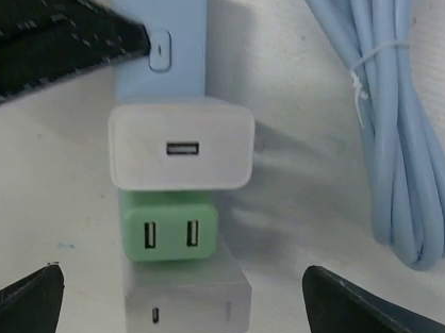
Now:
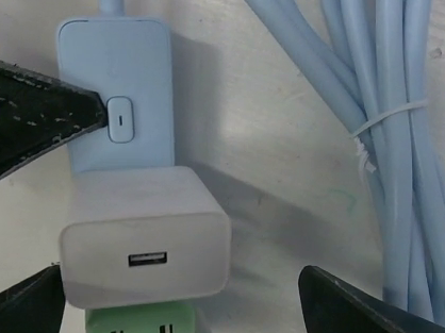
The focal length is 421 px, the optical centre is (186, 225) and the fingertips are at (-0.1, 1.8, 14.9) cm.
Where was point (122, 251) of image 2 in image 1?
[162, 137]
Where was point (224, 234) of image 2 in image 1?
[249, 131]
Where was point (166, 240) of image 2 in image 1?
[199, 131]
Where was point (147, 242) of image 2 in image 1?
[183, 131]
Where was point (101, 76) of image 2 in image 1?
[147, 11]
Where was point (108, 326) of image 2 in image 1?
[142, 216]
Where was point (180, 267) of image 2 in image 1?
[210, 159]
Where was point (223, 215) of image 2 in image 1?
[249, 114]
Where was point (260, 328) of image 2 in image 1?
[265, 258]
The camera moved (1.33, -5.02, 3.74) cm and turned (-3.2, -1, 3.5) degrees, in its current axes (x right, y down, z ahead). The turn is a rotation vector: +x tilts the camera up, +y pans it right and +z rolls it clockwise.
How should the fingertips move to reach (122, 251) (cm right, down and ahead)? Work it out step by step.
Match in image 1: (162, 137)
Lens distortion: small
With the camera's turn undone = (162, 137) rotated by (3.2, 1, -3.5) degrees = (163, 114)
Parallax in y = 114 − 251 = -137 px
Pixels from centre = 114 − 225 = -111 px
Depth = (focal length × move down − pixels from centre × move ahead) ÷ parallax = (421 × (-5.02) − (-111) × 3.74) ÷ (-137) = (-2113.42 − (-415.14)) ÷ (-137) = -1698.28 ÷ (-137) = 12.4 cm
Right of the camera = (x − centre x) × depth ÷ focal length = (122 − 186) × 12.4 ÷ 421 = -1.9 cm
Down from the camera = (y − centre y) × depth ÷ focal length = (251 − 225) × 12.4 ÷ 421 = 0.8 cm
Offset = (right, down, depth) − fingertips = (-1.9, 0.8, 12.4) − (-0.1, 1.8, 14.9) = (-1.8, -1.0, -2.5) cm
Between the fingers? no
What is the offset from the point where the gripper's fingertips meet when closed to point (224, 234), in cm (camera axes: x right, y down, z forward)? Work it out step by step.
Match in image 1: (249, 131)
Lens distortion: small
With the camera's turn undone = (249, 131) rotated by (3.2, 1, -3.5) degrees = (251, 102)
Parallax in y = 102 − 234 = -132 px
Pixels from centre = 102 − 225 = -123 px
Depth = (focal length × move down − pixels from centre × move ahead) ÷ parallax = (421 × (-5.02) − (-123) × 3.74) ÷ (-132) = (-2113.42 − (-460.02)) ÷ (-132) = -1653.4 ÷ (-132) = 12.5 cm
Right of the camera = (x − centre x) × depth ÷ focal length = (224 − 186) × 12.5 ÷ 421 = 1.1 cm
Down from the camera = (y − centre y) × depth ÷ focal length = (234 − 225) × 12.5 ÷ 421 = 0.3 cm
Offset = (right, down, depth) − fingertips = (1.1, 0.3, 12.5) − (-0.1, 1.8, 14.9) = (1.2, -1.5, -2.4) cm
Between the fingers? no
